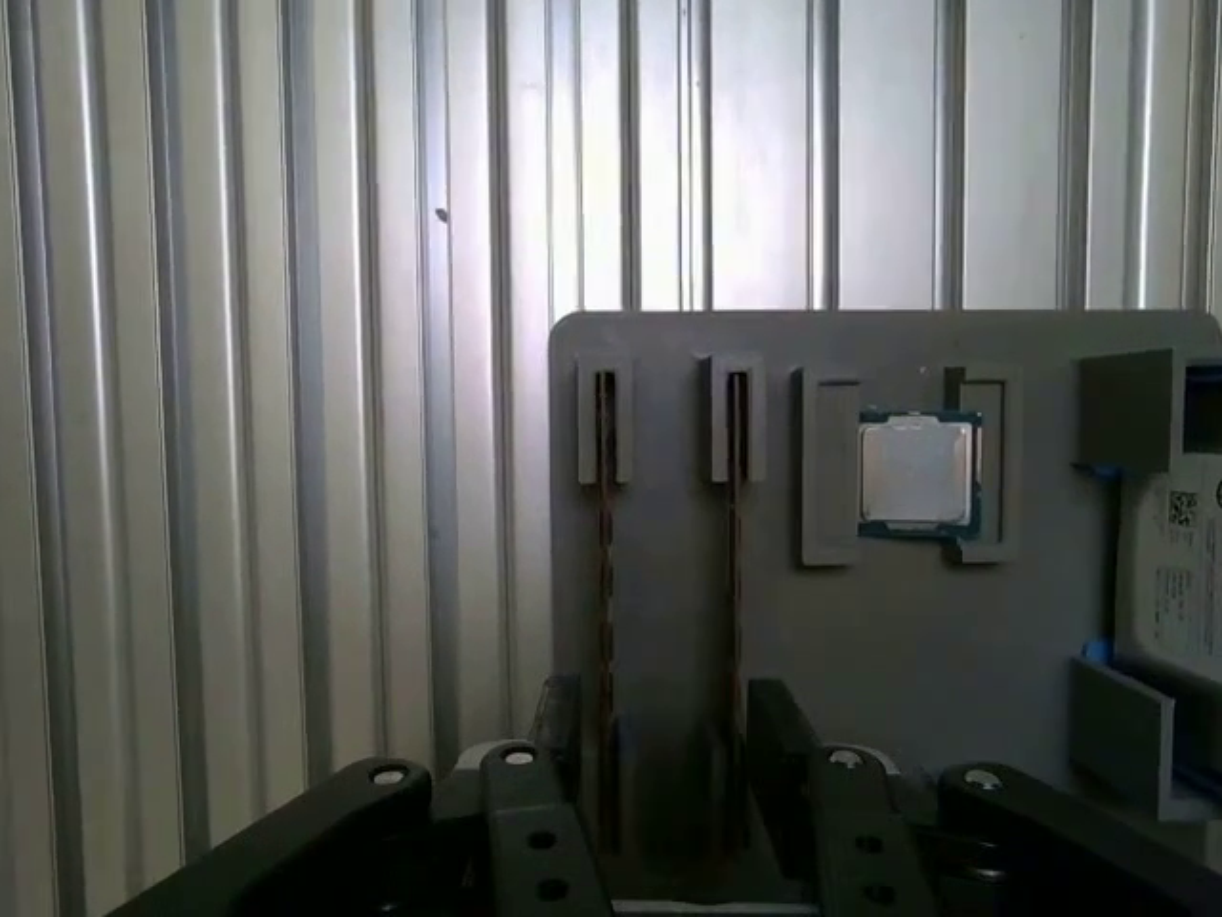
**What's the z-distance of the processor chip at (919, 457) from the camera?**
0.219 m

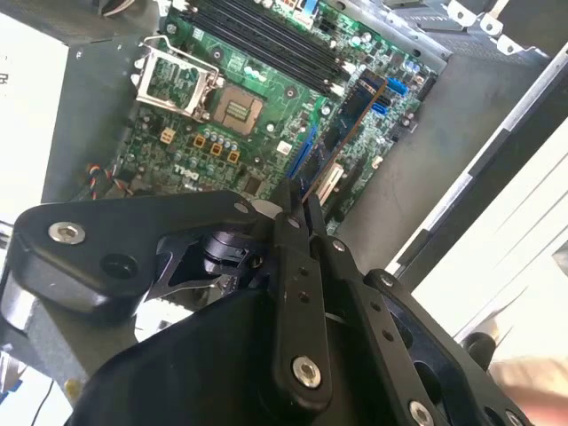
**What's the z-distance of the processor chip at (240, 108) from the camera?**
0.341 m

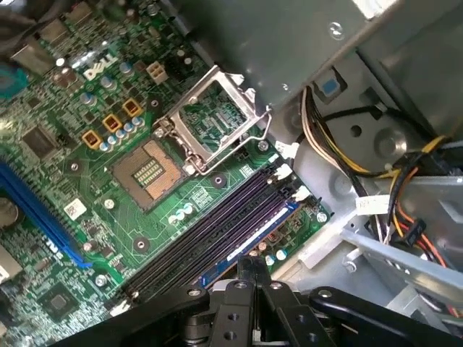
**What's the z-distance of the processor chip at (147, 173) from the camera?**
0.212 m

